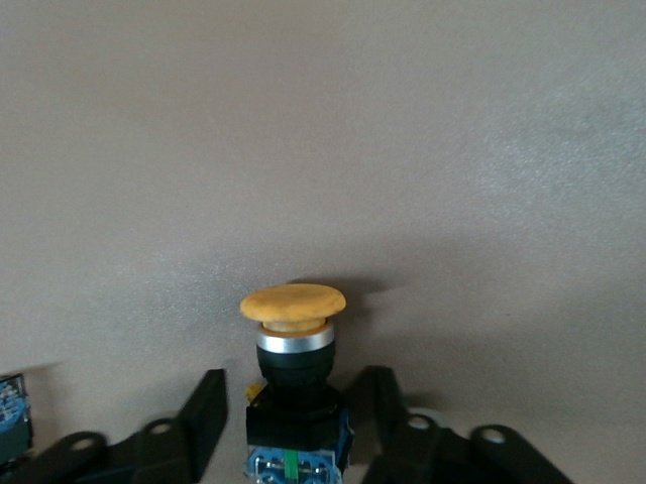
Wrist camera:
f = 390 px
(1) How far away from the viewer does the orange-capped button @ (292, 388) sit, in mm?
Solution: It's 134 millimetres away.
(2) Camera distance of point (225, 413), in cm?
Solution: 15.6 centimetres or so.
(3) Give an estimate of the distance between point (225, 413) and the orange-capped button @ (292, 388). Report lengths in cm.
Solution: Approximately 4.0 centimetres.
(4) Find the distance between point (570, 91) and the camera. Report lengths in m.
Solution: Roughly 0.136 metres.
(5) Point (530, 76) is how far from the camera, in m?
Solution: It's 0.139 metres away.
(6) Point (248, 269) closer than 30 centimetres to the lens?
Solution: Yes
